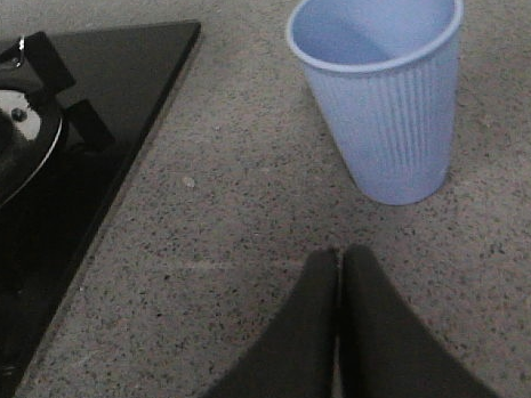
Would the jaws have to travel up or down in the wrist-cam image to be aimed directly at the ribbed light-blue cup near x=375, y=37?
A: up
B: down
A

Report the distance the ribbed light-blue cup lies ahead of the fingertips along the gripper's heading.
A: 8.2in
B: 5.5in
A

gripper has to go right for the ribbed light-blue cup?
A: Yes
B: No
A

